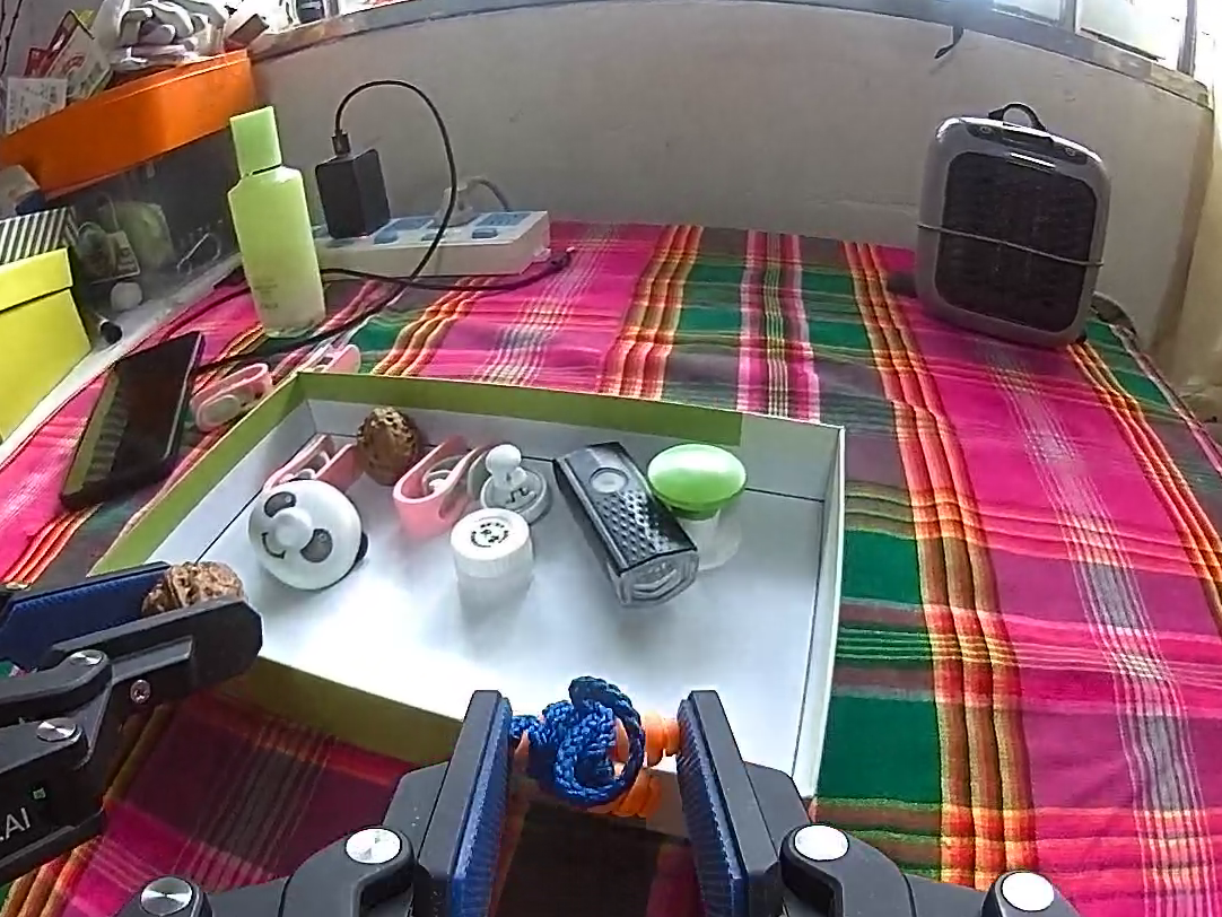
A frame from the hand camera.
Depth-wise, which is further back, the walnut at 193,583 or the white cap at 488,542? The white cap.
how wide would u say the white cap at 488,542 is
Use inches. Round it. About 1 in.
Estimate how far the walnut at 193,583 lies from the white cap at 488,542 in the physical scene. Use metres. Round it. About 0.10 m.
